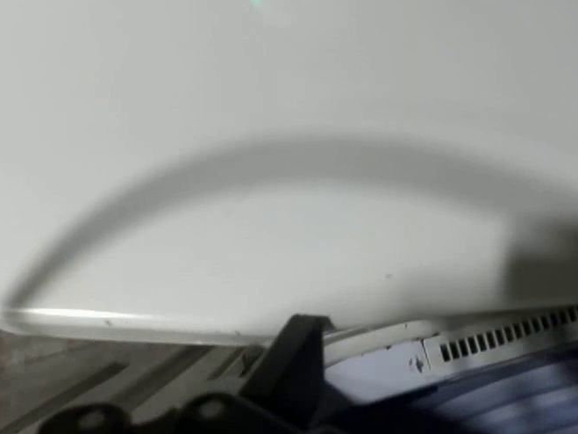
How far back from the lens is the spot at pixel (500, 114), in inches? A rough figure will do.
About 7 in
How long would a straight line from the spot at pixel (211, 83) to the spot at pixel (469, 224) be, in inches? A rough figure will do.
About 3 in
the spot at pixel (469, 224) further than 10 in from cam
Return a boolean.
False
